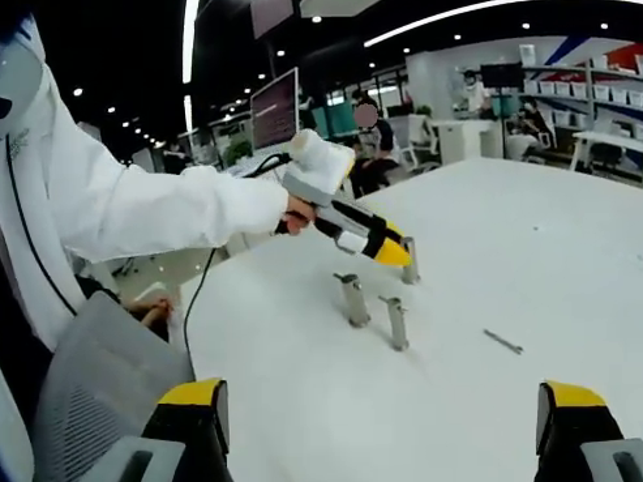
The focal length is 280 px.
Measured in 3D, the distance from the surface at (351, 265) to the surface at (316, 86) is one thousand eight hundred forty-four millimetres.
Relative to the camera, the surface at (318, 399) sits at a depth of two hundred forty millimetres.
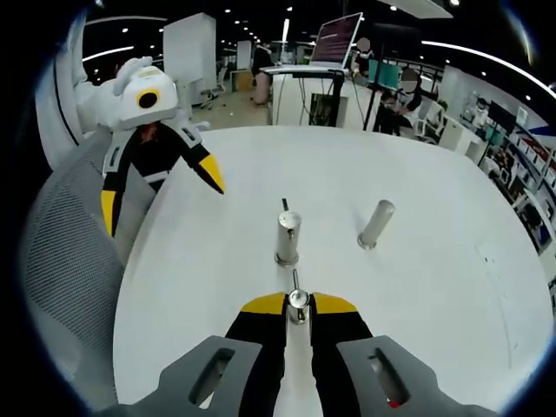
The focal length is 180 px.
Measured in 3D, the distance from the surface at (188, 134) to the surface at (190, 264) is one hundred fifty-nine millimetres.
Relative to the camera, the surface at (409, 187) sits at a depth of three hundred twelve millimetres.
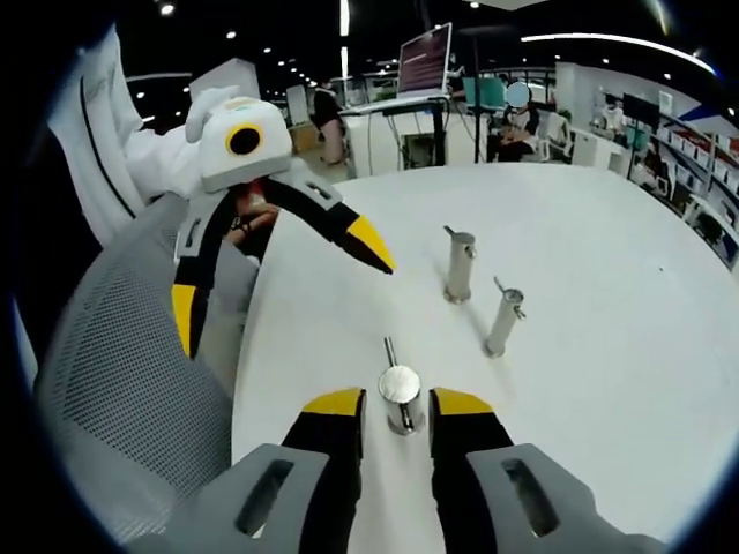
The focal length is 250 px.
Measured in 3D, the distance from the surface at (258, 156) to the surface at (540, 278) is two hundred ninety millimetres.
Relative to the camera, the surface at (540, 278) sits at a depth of two hundred twenty-eight millimetres.
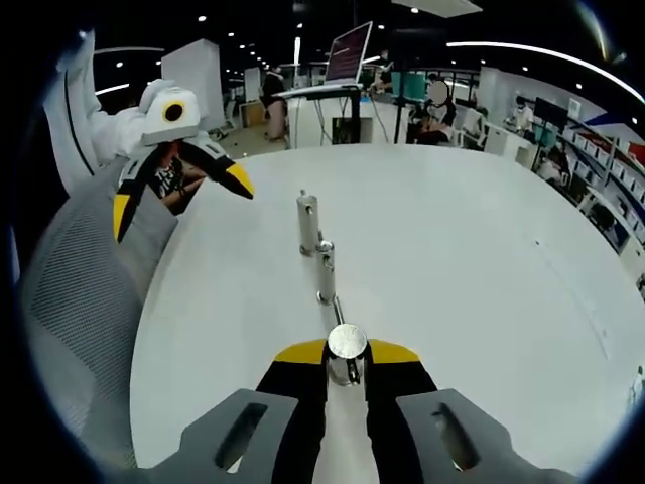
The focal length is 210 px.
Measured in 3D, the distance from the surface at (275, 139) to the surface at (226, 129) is one thousand five hundred seven millimetres.
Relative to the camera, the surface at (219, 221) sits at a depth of two hundred eighty-eight millimetres.
